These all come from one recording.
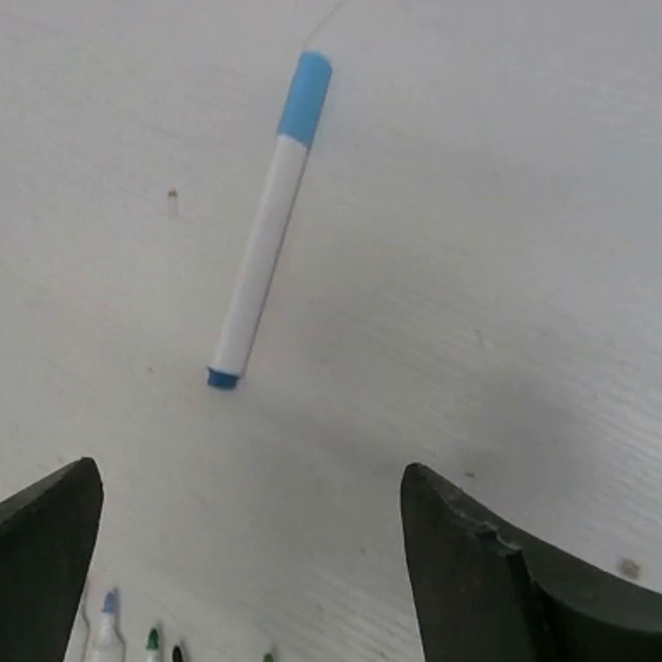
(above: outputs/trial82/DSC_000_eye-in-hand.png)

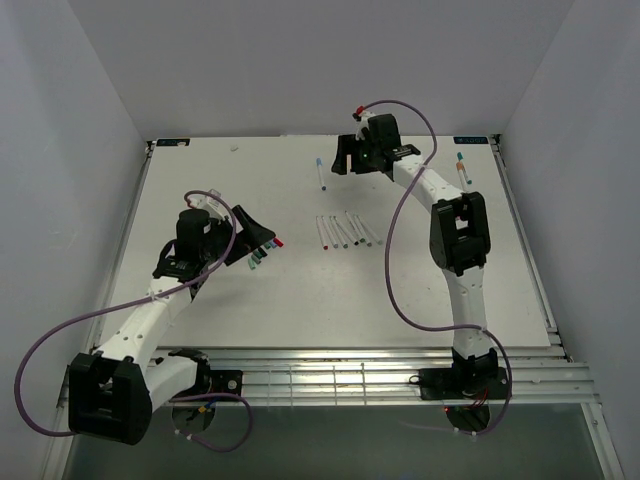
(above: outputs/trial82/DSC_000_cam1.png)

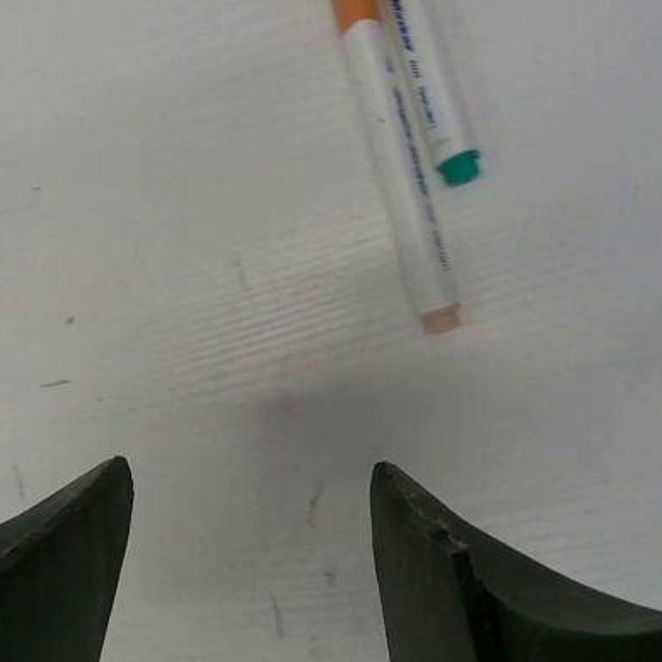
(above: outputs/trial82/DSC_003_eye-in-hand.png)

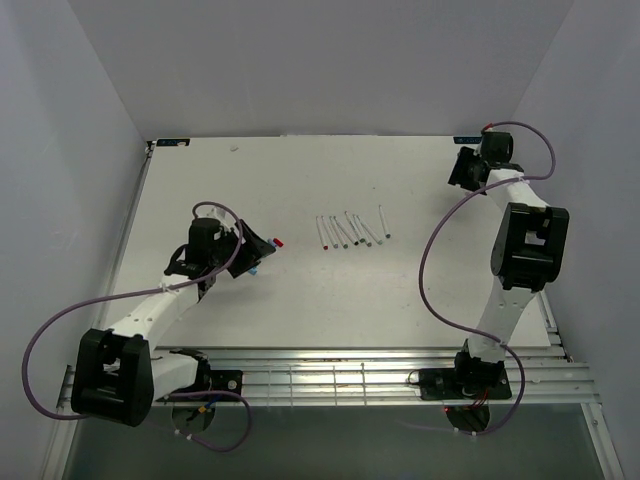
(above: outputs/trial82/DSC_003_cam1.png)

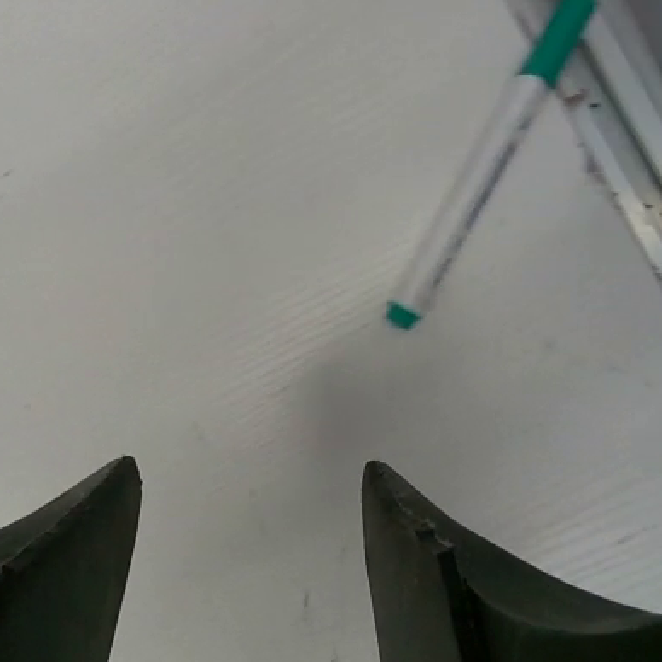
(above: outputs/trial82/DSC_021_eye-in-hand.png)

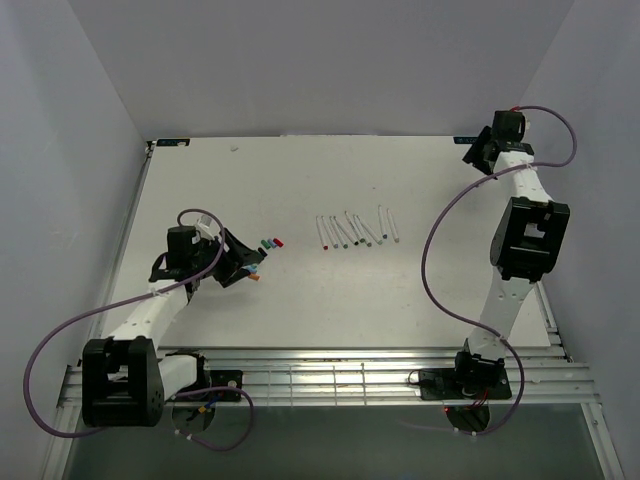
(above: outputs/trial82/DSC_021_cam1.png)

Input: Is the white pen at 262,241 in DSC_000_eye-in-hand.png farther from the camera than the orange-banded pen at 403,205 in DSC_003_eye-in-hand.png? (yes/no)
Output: yes
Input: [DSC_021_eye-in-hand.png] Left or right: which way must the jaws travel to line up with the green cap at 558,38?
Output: right
